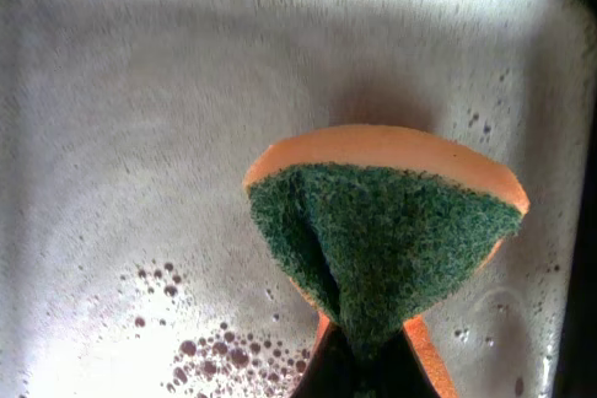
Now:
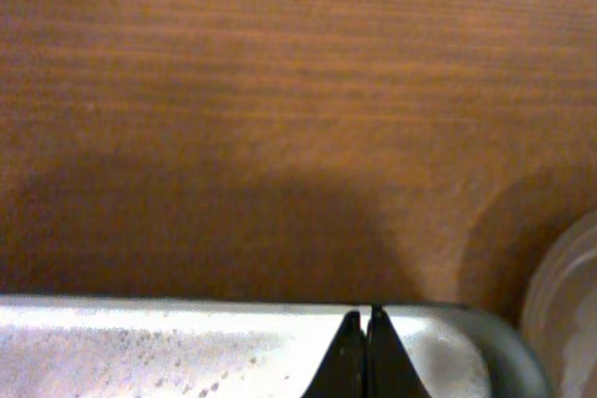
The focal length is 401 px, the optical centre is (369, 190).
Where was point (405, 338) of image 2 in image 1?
[511, 22]
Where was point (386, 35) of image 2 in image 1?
out of view
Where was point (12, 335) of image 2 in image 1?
[123, 2]
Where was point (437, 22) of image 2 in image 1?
out of view
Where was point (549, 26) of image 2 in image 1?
out of view
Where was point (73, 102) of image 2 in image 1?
out of view
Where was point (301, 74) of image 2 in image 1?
out of view
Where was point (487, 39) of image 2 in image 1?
out of view
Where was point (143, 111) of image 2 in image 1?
out of view
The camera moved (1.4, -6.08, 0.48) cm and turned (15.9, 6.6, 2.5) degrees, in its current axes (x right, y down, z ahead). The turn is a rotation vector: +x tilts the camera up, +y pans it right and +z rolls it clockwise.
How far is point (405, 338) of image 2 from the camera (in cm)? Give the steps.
Match in image 1: (511, 22)
Lens distortion: small
With the camera's turn undone = (511, 22) rotated by (-15.9, -6.6, -2.5) degrees = (448, 141)
Disparity in y = 141 - 338 = -197 px
Pixels from centre = 141 - 190 = -49 px
Depth = (focal length * move down - pixels from centre * move ahead) / disparity = (401 * (-6.08) - (-49) * 0.48) / (-197) = (-2438.08 - (-23.52)) / (-197) = -2414.56 / (-197) = 12.3 cm
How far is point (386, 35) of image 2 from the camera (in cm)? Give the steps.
Match in image 1: out of view, so can't triangulate
Estimated depth: about 15.2 cm
